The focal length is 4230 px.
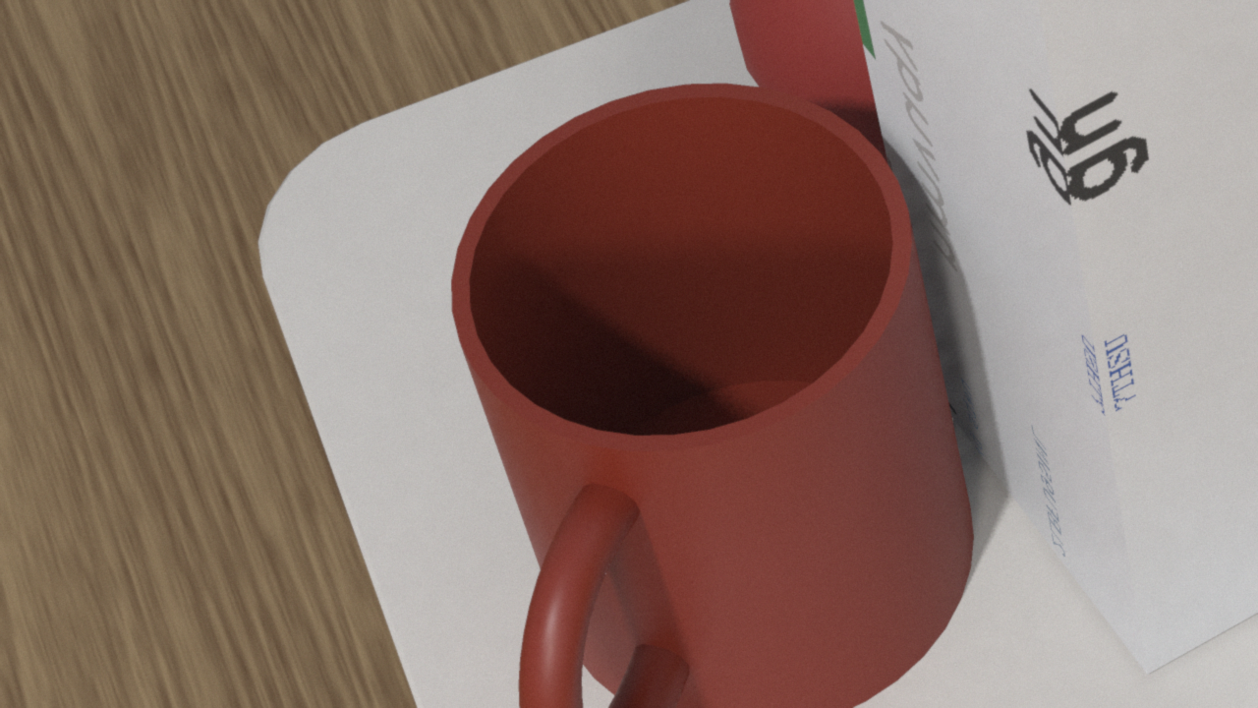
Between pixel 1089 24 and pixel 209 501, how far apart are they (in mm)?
620

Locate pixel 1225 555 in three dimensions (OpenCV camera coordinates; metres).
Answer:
(0.097, 0.033, 0.692)

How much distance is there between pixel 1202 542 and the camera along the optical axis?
68.6 cm

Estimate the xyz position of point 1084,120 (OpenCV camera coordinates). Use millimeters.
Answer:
(64, -33, 597)

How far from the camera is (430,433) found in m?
0.765

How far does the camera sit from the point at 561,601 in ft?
2.136

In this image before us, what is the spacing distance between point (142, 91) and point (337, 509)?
17.6 centimetres

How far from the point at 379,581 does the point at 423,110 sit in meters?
0.109

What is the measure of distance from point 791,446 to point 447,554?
0.365 ft

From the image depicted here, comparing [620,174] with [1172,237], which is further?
[620,174]

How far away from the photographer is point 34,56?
4.219 ft

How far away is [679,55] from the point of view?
81.0cm

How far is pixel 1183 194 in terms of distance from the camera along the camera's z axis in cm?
62.0

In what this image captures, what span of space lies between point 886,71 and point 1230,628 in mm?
116

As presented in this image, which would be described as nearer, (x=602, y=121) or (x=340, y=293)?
(x=602, y=121)

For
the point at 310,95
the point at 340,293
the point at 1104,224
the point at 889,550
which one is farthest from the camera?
the point at 310,95

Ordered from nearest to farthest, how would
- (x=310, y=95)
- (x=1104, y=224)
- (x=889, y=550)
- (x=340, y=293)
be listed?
(x=1104, y=224)
(x=889, y=550)
(x=340, y=293)
(x=310, y=95)

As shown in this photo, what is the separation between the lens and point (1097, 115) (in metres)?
0.597

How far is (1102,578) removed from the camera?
0.702m

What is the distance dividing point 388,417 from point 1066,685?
0.139 metres

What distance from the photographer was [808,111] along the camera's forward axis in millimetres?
686

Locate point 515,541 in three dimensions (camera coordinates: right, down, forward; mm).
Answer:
(-20, 33, 747)

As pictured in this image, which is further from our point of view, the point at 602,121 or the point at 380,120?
the point at 380,120
